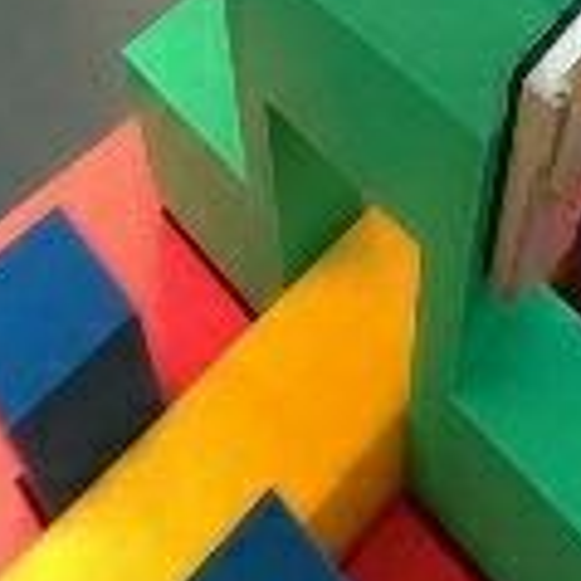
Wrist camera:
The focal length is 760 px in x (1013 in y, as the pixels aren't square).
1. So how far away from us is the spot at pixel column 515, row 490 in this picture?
approx. 15.1 centimeters
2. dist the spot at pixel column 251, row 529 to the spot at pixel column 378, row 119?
approx. 5.6 centimeters
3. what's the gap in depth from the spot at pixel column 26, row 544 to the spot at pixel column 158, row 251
approx. 4.1 centimeters
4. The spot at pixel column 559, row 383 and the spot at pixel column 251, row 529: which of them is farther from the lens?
the spot at pixel column 559, row 383
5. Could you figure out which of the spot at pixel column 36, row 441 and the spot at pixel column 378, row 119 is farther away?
the spot at pixel column 36, row 441
